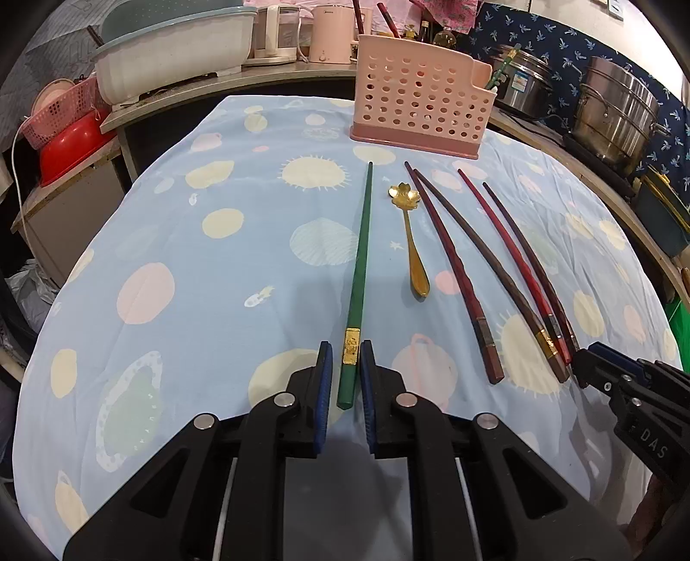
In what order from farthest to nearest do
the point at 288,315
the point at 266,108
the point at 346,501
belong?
the point at 266,108, the point at 288,315, the point at 346,501

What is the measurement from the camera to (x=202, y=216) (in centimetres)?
18.6

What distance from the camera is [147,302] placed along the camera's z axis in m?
0.13

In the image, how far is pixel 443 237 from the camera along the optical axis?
0.626ft

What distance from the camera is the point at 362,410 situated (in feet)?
0.36

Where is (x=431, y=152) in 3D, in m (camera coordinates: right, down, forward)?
(0.110, -0.163, 0.301)

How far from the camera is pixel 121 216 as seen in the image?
185mm

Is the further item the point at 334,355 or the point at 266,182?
the point at 266,182

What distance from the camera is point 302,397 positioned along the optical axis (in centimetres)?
7.7

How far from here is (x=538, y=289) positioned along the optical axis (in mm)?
164

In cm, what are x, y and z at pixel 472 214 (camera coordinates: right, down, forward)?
(11.8, -6.1, 22.1)

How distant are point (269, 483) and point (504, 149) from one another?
501mm

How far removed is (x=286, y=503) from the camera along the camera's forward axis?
3.04 inches

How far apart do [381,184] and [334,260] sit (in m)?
0.11

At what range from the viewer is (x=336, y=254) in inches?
6.82

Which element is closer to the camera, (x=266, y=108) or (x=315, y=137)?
(x=315, y=137)

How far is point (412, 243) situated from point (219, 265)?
0.13 metres

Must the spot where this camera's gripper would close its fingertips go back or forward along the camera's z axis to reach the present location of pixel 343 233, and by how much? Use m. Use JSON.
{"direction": "forward", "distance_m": 0.057}

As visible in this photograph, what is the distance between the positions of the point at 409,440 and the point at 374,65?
1.124 ft

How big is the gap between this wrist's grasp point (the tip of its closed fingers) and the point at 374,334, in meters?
0.02

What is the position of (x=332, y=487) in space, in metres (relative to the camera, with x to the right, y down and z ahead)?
(-0.005, 0.085, 0.085)

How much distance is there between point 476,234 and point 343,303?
0.13 metres

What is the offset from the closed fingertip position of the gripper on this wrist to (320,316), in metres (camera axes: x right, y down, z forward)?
(-0.013, -0.015, 0.012)

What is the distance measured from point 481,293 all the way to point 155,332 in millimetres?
204

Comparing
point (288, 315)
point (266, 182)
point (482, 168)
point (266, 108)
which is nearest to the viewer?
point (288, 315)

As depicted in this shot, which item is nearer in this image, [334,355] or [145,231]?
[334,355]

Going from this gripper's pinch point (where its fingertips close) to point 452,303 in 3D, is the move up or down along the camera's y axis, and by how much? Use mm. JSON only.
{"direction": "up", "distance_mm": 21}
